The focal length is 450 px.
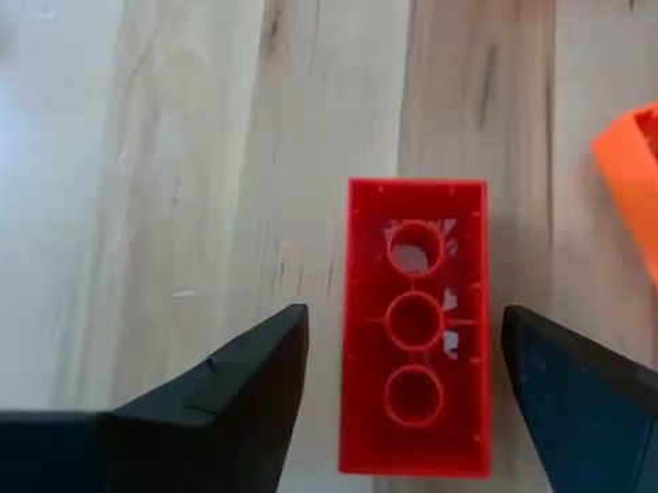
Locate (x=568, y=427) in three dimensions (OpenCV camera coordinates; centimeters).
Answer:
(4.3, 3.3, 7.5)

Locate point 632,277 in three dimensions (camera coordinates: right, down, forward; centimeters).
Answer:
(8.2, 0.8, 11.2)

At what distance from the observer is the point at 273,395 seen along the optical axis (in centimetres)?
7.7

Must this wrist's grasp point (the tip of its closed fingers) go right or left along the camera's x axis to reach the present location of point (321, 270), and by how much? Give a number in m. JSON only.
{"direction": "left", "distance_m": 0.023}

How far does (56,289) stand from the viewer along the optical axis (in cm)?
13.4

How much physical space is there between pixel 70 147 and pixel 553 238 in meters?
0.143

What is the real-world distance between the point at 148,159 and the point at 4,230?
4.6 centimetres

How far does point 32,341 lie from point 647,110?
171mm

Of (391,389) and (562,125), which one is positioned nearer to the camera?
(391,389)

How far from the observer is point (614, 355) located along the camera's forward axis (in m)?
0.074

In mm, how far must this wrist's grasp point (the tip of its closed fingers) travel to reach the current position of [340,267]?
28

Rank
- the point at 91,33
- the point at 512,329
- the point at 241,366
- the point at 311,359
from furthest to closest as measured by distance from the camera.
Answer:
1. the point at 91,33
2. the point at 311,359
3. the point at 512,329
4. the point at 241,366

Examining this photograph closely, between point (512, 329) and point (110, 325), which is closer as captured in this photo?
point (512, 329)

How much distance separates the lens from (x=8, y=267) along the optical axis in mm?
137

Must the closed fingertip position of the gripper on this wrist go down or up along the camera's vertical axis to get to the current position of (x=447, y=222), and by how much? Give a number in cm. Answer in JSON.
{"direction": "up", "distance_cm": 2.6}

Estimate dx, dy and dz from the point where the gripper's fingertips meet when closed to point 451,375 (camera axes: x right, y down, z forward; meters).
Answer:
(0.006, 0.009, -0.011)

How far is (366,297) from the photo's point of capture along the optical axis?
4.05 inches

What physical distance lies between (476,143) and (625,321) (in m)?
0.064

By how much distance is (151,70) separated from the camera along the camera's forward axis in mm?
142

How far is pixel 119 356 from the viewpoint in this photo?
128 millimetres

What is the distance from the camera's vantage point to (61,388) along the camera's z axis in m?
0.128

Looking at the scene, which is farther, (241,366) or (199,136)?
(199,136)

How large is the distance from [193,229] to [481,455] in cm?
9.5

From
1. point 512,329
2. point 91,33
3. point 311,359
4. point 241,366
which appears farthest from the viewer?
point 91,33

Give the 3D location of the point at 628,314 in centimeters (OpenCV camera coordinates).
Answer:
(8.0, 1.8, 11.1)

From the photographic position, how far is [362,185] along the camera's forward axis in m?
0.102

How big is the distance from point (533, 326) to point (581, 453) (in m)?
0.026
